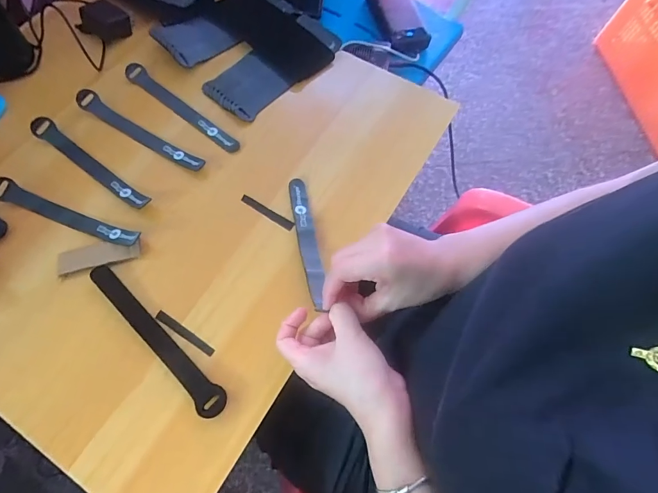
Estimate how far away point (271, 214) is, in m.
0.440
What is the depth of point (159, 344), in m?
0.380
